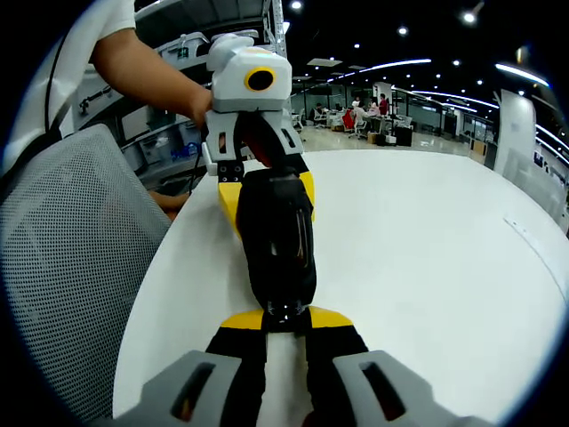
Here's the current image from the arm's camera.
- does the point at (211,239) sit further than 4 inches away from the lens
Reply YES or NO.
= YES.
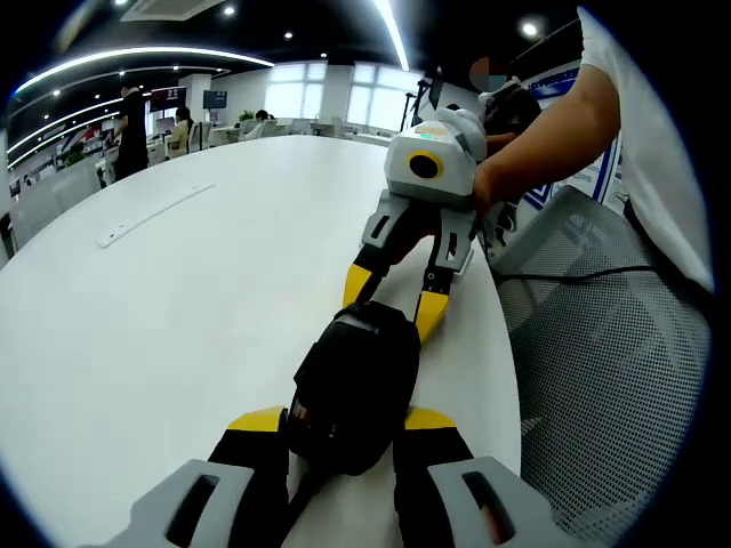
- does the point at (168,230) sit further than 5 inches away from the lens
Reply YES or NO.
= YES.
